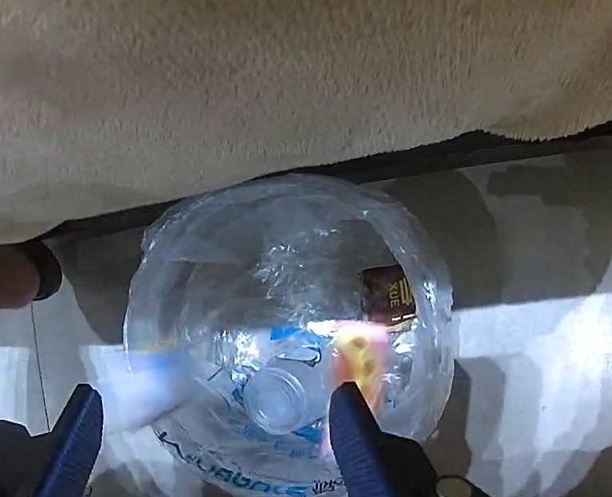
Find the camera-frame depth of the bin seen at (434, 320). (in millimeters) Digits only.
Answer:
313
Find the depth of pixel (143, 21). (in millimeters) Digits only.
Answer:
72
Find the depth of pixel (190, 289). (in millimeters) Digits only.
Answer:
426
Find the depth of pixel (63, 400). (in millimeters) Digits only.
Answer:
576
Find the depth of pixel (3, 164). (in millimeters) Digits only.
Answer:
119
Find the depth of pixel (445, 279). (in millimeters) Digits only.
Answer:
320
